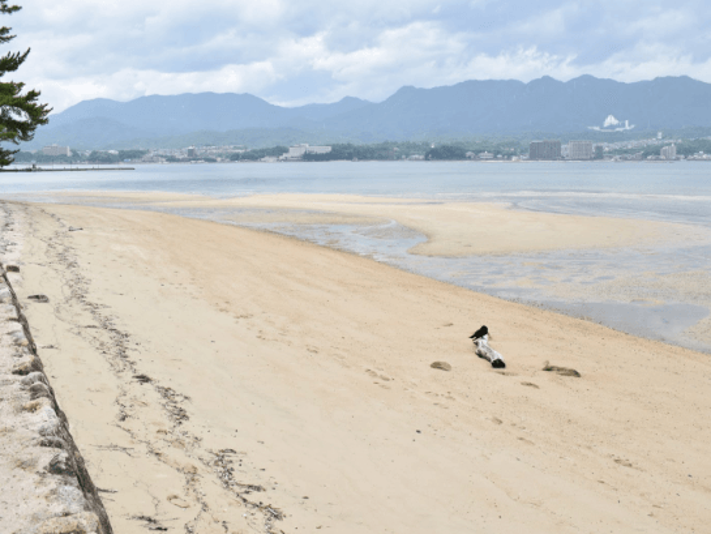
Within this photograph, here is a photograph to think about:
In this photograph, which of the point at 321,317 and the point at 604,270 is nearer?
the point at 321,317

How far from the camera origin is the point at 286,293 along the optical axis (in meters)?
12.3

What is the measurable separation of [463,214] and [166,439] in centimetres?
3077

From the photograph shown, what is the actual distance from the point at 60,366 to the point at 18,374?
1530 mm

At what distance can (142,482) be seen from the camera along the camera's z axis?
421cm

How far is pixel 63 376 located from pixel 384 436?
306 cm

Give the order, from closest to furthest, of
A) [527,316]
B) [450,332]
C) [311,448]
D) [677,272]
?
[311,448], [450,332], [527,316], [677,272]

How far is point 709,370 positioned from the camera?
959cm

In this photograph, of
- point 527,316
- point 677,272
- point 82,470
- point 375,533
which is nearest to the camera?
point 82,470

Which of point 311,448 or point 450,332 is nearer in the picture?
point 311,448

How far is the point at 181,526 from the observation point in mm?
3779

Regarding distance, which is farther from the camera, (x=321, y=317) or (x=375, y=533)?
(x=321, y=317)

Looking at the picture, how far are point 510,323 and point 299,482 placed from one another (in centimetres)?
768

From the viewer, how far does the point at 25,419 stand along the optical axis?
3.89 metres

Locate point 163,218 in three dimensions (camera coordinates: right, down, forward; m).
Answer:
(-7.50, -1.89, 24.46)

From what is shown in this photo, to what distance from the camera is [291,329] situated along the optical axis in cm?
950

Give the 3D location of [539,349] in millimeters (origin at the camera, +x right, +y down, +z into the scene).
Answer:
(2934, 1310, 9833)

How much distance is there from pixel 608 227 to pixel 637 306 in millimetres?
15028

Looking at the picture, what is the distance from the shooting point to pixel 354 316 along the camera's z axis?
11.0m

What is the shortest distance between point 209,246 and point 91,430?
13.6 metres

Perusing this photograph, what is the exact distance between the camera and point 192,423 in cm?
543

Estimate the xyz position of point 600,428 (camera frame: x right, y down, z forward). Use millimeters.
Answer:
(2703, 1783, 6779)

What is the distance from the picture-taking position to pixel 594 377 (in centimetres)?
858
